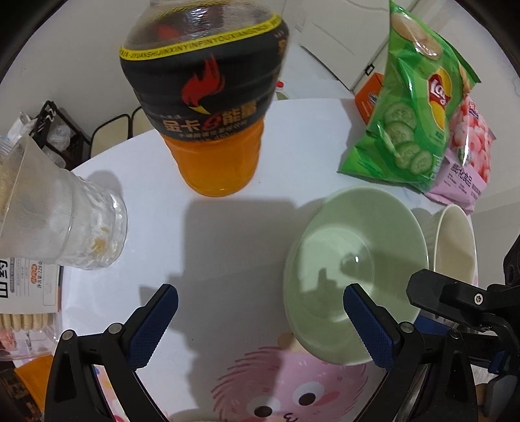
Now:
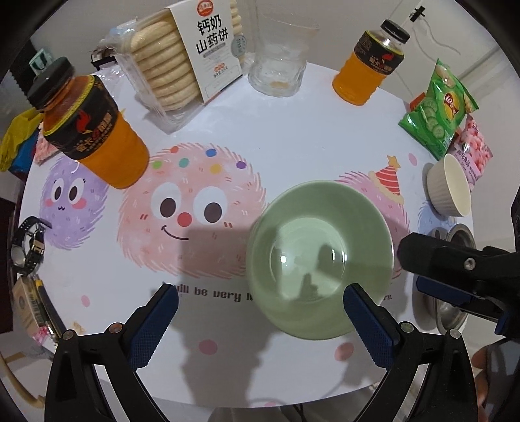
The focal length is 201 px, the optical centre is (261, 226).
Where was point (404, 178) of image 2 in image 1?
hidden
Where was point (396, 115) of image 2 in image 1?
[331, 150]
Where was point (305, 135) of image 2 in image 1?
hidden
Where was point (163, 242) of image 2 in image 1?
out of view
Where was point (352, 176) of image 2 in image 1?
[248, 359]
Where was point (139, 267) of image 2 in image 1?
out of view
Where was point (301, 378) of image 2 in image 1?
out of view
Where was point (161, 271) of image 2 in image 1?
out of view
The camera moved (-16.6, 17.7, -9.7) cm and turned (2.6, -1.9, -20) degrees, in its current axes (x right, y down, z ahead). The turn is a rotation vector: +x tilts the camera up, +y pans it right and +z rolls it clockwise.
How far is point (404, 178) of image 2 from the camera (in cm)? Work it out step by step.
Same point in image 1: hidden, so can't triangulate
Depth by eye ≈ 25.6 cm
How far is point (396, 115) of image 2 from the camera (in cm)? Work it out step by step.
Same point in image 1: (331, 150)
Lens distortion: too large to triangulate
Depth by eye ≈ 28.0 cm
